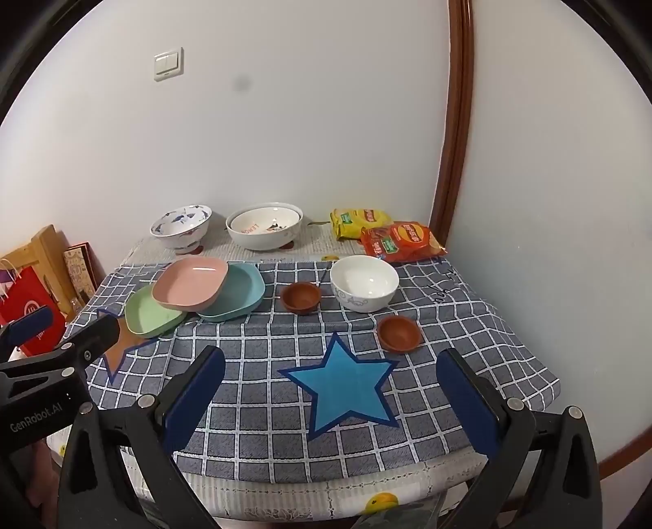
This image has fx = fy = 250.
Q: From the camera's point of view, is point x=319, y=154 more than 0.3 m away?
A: Yes.
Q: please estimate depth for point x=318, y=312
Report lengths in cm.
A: I'd estimate 44.1 cm.
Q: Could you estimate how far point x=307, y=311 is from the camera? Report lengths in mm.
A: 418 mm, roughly.
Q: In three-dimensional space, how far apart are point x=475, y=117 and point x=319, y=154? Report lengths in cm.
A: Looks like 46.4 cm.
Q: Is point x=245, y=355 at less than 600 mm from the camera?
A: Yes.
